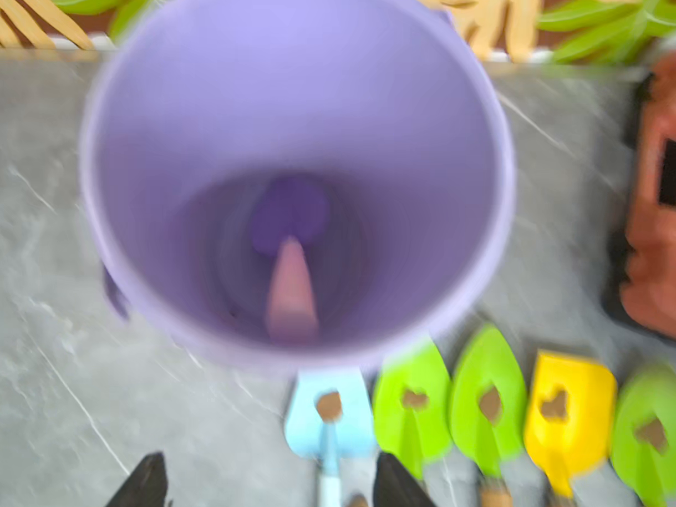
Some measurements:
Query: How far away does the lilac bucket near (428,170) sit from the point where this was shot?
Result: 9.4 in
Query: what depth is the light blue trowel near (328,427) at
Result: 12.2 in
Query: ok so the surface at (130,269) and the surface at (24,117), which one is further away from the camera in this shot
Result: The surface at (24,117)
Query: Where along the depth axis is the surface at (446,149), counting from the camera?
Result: 9.0 in
